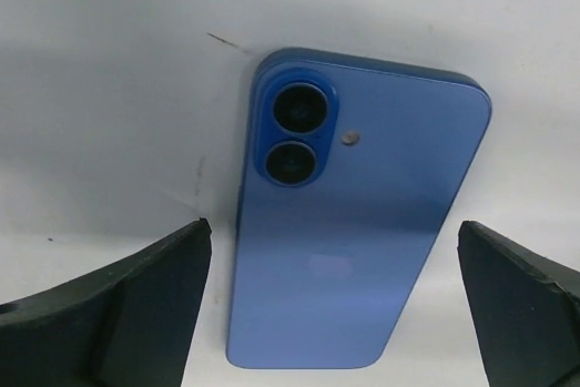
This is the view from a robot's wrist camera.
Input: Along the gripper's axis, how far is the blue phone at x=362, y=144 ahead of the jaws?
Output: Roughly 1.1 cm
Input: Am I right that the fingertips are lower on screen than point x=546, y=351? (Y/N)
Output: N
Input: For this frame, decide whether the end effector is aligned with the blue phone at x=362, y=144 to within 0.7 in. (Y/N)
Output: N
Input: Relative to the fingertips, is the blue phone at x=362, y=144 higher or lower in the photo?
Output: Higher
